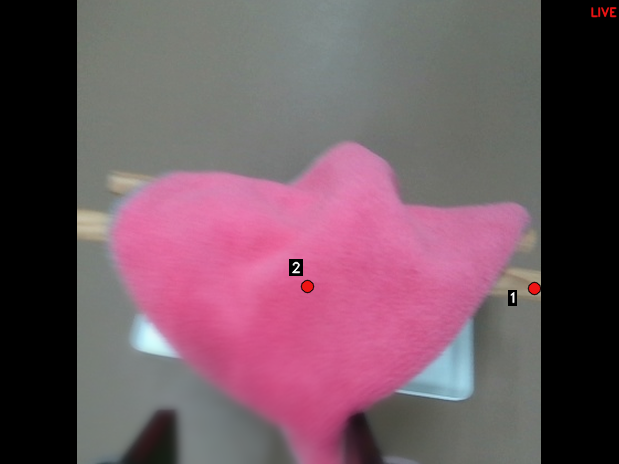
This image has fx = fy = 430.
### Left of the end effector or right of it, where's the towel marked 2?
right

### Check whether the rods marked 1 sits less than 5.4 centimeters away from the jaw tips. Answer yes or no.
no

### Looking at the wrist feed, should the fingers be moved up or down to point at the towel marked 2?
up

